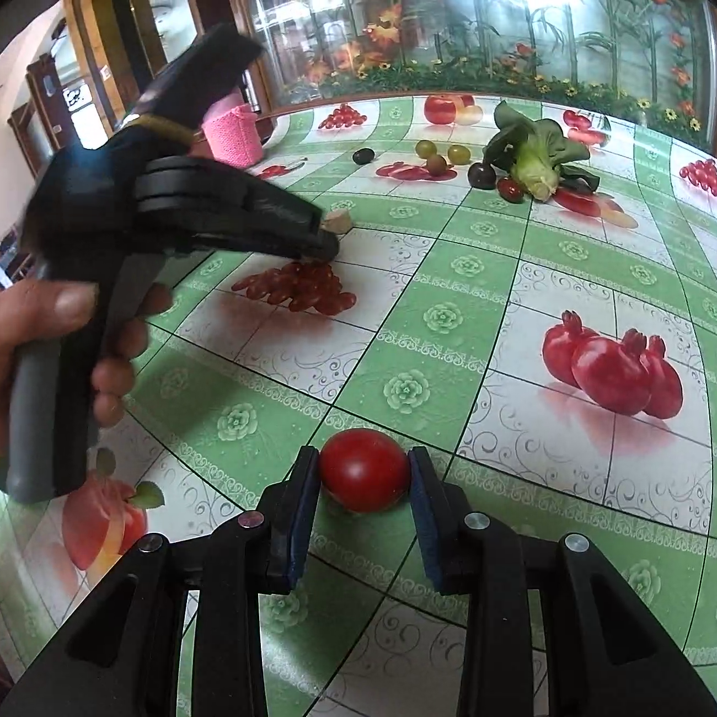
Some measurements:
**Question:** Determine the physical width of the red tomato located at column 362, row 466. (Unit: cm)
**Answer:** To grasp the red tomato located at column 362, row 466, the gripper must open about 2.8 centimeters.

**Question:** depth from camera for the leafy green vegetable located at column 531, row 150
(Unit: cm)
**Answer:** The camera is separated from the leafy green vegetable located at column 531, row 150 by 23.0 centimeters.

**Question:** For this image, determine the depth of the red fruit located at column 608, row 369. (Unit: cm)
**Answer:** From the lens, the red fruit located at column 608, row 369 is about 13.5 centimeters away.

